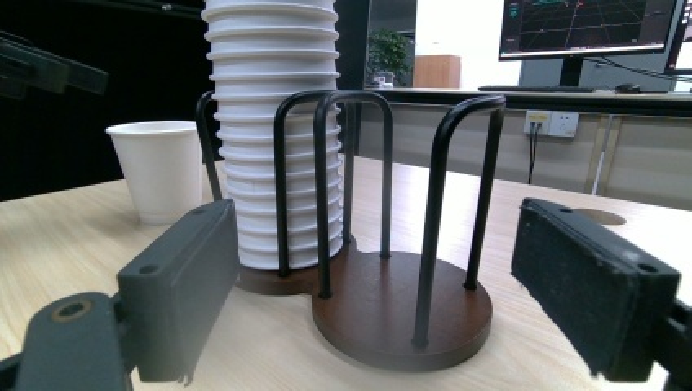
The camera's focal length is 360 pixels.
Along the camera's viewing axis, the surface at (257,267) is 23.9 cm out.
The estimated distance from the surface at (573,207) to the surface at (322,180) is 33.6 cm.
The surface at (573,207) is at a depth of 39.2 cm.
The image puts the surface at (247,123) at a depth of 21.1 cm.
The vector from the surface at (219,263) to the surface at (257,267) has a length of 15.5 cm.
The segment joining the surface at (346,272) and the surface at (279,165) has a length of 8.5 cm.
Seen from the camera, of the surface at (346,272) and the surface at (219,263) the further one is the surface at (346,272).
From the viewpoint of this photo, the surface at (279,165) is 20.8 cm away.
